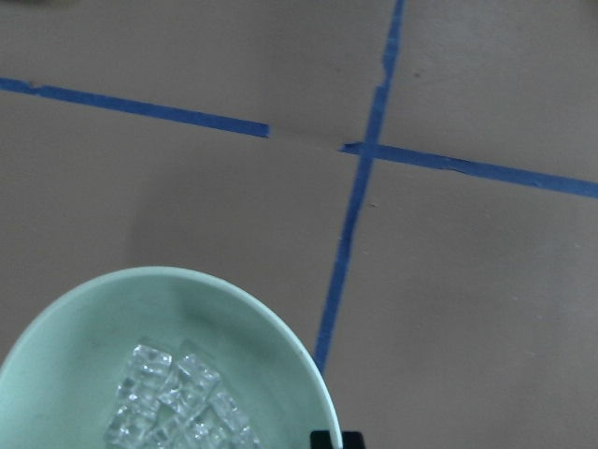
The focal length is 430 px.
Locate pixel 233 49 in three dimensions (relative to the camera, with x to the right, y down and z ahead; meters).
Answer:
(-0.050, -0.129, 0.319)

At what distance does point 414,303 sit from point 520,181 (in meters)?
0.11

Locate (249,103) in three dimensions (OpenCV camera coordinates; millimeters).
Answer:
(-37, -87, 315)

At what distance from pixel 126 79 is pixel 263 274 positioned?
0.18m

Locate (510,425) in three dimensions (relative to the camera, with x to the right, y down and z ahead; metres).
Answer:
(0.135, 0.130, 0.276)

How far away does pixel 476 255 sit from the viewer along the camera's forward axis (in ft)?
0.94

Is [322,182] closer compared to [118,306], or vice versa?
[118,306]

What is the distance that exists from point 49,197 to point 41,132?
0.171 ft

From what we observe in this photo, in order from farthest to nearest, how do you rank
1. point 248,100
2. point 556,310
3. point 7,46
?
point 7,46
point 248,100
point 556,310

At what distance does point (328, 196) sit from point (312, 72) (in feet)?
0.30

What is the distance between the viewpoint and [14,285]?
1.077 feet

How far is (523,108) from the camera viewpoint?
0.948 feet

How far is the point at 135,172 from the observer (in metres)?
0.32

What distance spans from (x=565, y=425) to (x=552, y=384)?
26 millimetres

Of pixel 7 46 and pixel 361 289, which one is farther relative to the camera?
pixel 7 46

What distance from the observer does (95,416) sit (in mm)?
193

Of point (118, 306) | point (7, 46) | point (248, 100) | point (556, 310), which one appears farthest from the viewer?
point (7, 46)

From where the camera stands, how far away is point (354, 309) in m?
0.29

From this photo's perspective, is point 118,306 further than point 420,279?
No

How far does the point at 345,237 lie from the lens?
299 mm

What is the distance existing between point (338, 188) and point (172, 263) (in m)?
0.13

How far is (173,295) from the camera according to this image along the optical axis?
0.632 ft

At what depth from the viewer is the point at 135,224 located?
1.048 ft
